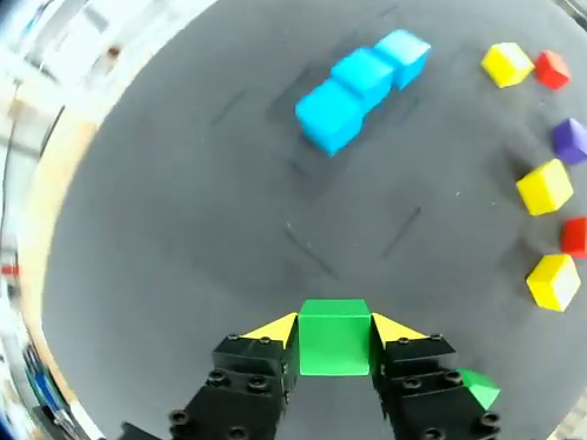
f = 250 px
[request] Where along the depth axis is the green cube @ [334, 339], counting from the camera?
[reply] The green cube @ [334, 339] lies at roughly 94mm from the camera.
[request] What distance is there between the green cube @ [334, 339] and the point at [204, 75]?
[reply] The 3D distance between the green cube @ [334, 339] and the point at [204, 75] comes to 239mm.
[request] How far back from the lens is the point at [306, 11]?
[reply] The point at [306, 11] sits 187mm from the camera.
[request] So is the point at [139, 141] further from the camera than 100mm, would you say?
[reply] Yes
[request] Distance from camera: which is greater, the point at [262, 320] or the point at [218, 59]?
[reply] Checking the point at [262, 320] against the point at [218, 59], the farther from the camera turns out to be the point at [218, 59].
